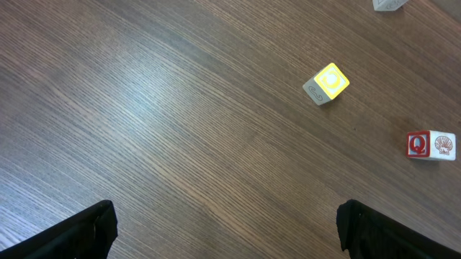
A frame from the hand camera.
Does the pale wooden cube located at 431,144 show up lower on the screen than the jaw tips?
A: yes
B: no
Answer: B
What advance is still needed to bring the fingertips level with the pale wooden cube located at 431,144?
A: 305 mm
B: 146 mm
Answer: B
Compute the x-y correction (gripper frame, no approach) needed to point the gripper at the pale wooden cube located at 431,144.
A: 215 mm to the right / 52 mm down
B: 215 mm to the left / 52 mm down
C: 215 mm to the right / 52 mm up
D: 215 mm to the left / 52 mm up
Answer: A
